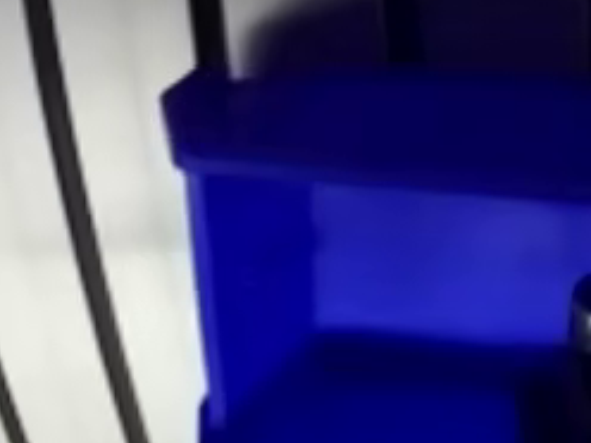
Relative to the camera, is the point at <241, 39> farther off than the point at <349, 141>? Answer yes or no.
Yes.

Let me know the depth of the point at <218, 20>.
23.9 cm.

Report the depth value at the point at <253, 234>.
22.8 cm.

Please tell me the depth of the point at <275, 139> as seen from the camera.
17.4 cm.

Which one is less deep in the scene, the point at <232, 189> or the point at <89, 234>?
The point at <232, 189>.

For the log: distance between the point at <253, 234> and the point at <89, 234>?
7.0 cm.

